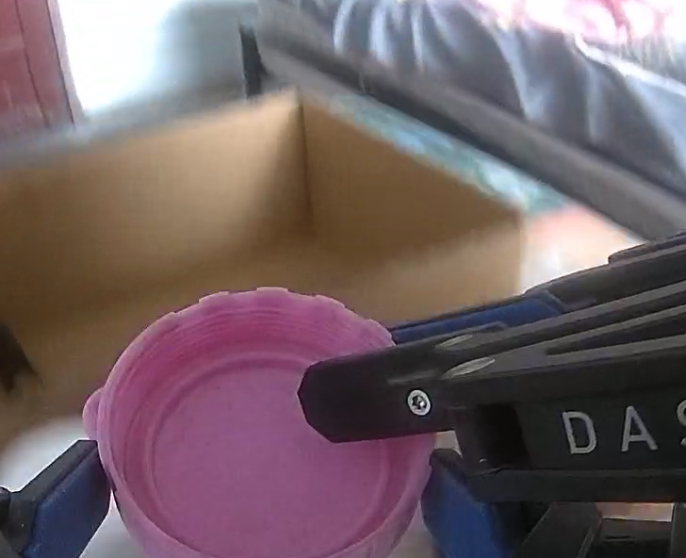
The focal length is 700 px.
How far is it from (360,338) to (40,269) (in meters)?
0.32

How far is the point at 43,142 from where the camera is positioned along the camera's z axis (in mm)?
1859

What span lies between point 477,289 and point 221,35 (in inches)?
76.53

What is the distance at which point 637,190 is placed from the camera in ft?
1.81

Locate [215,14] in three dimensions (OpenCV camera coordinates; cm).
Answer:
(-37.2, -80.1, 200.4)

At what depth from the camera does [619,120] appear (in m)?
0.56

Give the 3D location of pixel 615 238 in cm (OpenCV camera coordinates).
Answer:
(19.9, -2.9, 48.7)

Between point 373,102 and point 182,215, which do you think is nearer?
point 182,215

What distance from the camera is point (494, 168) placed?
1.947 feet

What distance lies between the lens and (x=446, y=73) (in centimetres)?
77.1

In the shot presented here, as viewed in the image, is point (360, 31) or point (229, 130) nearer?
point (229, 130)

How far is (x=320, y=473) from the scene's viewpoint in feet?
0.44

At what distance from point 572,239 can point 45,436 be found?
0.39m

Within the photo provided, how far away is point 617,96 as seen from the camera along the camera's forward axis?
1.855ft

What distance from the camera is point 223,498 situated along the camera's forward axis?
13.0cm

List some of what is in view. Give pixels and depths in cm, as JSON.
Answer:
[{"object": "round pink plastic screw lid", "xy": [264, 473], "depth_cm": 13.3}]

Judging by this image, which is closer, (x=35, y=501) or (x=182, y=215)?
(x=35, y=501)
